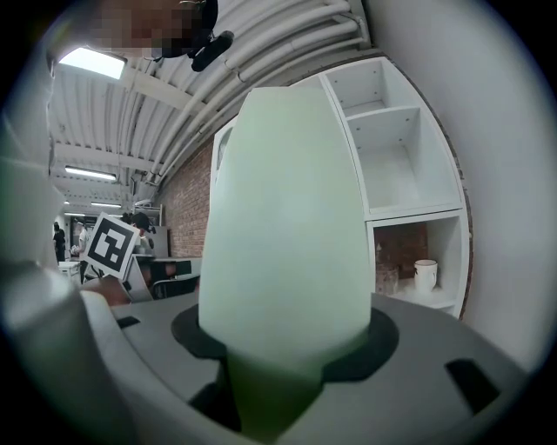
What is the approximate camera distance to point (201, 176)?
140.5 centimetres

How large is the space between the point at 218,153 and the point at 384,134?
2.663 feet

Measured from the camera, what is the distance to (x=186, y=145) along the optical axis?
1.44 metres

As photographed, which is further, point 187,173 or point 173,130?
point 187,173

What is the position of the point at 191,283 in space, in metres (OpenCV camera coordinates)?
(-0.147, 0.102, 0.177)

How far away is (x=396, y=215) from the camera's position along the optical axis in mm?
274

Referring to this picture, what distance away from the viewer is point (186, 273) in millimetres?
152

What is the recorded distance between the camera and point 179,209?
1.74 metres

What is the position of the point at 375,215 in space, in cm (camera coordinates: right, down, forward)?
(24.4, -1.6, 30.0)

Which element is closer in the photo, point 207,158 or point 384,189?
point 384,189

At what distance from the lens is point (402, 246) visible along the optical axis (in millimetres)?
474

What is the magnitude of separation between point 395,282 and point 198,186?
1949 mm

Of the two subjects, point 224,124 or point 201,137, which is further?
point 201,137

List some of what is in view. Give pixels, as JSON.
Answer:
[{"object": "panel", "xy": [283, 226]}]

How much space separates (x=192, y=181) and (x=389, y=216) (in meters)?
2.00

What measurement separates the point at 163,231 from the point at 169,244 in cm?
30.5

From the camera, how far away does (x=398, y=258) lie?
1.582ft

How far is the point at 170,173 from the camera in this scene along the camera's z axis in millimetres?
2243
